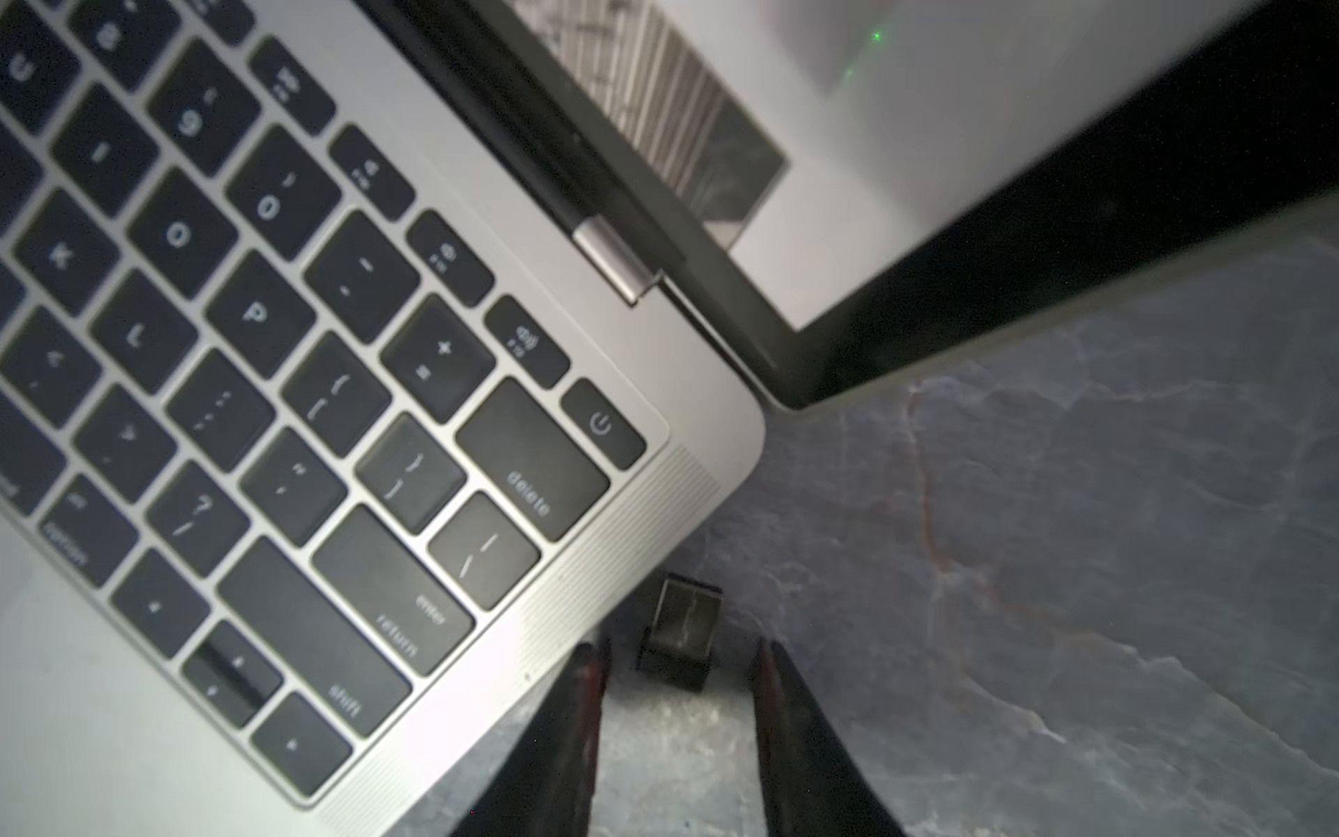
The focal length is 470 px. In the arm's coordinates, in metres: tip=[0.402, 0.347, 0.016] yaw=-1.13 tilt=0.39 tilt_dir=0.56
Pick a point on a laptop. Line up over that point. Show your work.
Laptop: pixel (429, 271)
Where the gripper would land: (676, 674)
Offset right in the picture ≈ -0.044 m
Offset up in the picture ≈ 0.073 m
Picture right, in the arm's axes = (cos(yaw), sin(yaw)) = (cos(-1.13), sin(-1.13)) = (0.427, -0.904)
Picture up, in the arm's axes = (-sin(yaw), cos(yaw)) = (0.904, 0.427)
Move = offset right × picture right + offset up × picture up = -0.044 × (0.427, -0.904) + 0.073 × (0.904, 0.427) = (0.047, 0.071) m
Target = tip + move = (0.402, 0.347) + (0.047, 0.071) = (0.449, 0.418) m
Length of the move = √(0.047² + 0.071²) = 0.085 m
Already lined up (within 0.02 m)? 0.085 ≥ 0.02, so no
